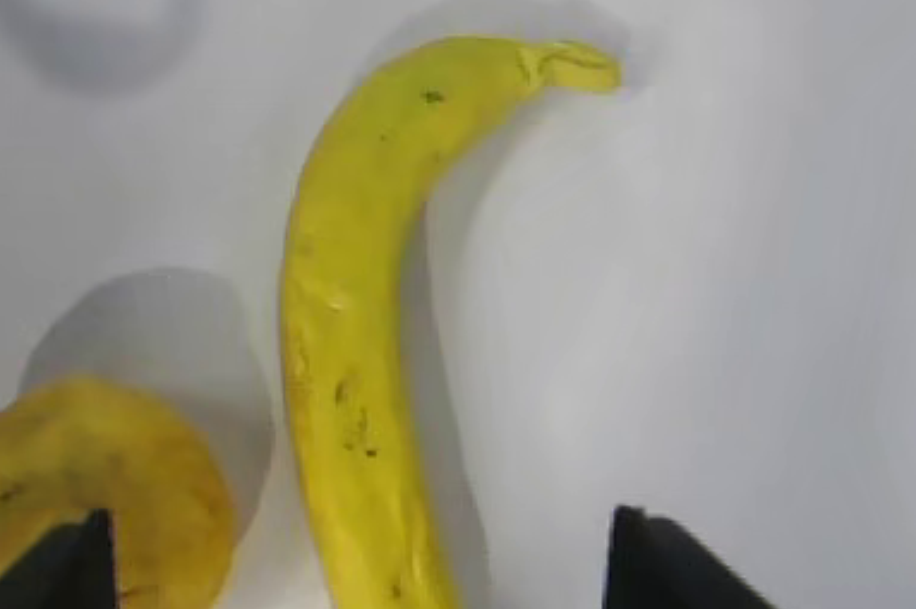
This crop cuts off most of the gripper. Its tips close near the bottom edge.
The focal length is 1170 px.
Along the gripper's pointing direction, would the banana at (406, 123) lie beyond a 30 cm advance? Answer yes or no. No
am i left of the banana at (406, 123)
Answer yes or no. Yes
